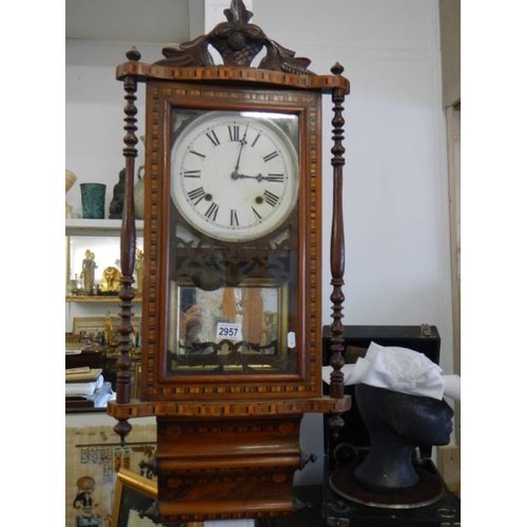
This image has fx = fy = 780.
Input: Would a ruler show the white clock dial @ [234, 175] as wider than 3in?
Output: yes
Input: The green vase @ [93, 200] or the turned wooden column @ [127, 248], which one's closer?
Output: The turned wooden column is nearer.
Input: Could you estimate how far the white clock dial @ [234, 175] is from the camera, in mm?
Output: It's roughly 1255mm from the lens.
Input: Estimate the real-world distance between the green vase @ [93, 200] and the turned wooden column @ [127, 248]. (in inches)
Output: ~34.8in
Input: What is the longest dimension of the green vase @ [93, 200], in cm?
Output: I make the green vase @ [93, 200] about 9.0cm.
